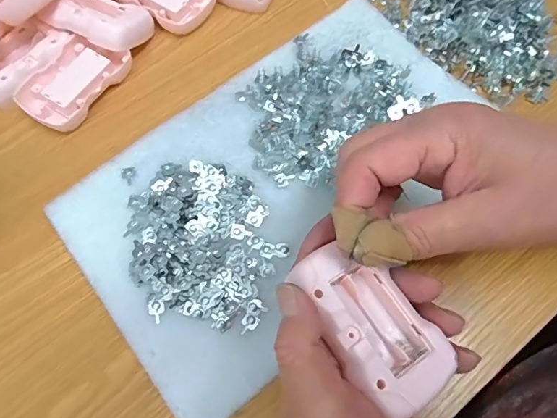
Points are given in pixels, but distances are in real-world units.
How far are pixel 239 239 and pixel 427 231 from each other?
130 mm

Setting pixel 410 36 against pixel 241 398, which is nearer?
pixel 241 398

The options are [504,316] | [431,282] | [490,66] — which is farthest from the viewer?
[490,66]

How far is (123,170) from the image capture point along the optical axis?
30.4cm

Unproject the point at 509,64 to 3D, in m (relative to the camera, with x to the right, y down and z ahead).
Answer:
(0.183, -0.114, 0.350)

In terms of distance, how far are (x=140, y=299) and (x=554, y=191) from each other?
0.748 ft

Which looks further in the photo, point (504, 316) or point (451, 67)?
point (451, 67)

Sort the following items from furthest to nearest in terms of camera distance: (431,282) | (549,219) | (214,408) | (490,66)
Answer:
1. (490,66)
2. (214,408)
3. (431,282)
4. (549,219)

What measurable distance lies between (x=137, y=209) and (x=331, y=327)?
0.529 ft

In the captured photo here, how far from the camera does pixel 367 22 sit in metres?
0.364

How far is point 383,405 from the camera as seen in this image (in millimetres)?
189

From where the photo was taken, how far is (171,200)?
11.39 inches

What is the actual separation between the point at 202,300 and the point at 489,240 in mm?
163

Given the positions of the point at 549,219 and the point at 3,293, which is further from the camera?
the point at 3,293

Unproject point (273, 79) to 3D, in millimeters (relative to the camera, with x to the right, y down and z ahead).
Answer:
(-4, -100, 334)

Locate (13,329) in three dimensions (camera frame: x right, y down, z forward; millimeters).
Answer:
(-172, 78, 270)

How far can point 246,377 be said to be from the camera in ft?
0.834

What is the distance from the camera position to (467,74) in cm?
35.3

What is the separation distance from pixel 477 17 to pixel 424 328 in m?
0.271

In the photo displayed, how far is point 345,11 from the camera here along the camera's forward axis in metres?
0.370

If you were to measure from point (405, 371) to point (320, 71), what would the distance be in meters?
0.226

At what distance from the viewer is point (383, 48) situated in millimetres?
353

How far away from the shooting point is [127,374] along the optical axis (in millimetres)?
260
